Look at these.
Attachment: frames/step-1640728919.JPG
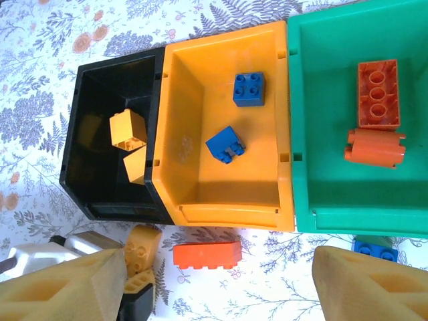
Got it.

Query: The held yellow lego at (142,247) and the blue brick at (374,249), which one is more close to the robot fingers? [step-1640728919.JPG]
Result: The blue brick
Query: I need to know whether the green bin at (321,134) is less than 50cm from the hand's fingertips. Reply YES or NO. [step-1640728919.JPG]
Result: YES
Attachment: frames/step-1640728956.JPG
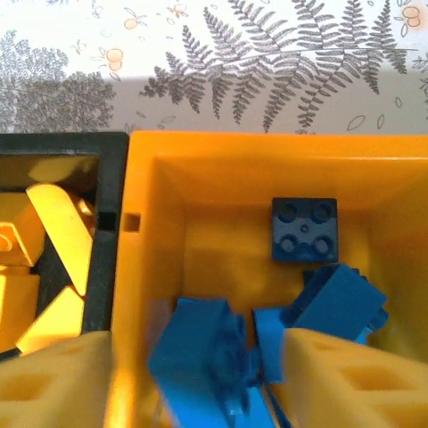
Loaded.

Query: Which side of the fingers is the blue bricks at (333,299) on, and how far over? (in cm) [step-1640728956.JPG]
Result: 5.7cm to the right
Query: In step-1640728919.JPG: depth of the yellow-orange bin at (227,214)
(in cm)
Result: 24.2cm
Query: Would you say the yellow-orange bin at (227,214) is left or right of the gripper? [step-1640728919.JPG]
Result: Right
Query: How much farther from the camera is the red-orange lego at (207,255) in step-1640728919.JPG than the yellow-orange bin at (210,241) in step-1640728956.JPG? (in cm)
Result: 5.9cm
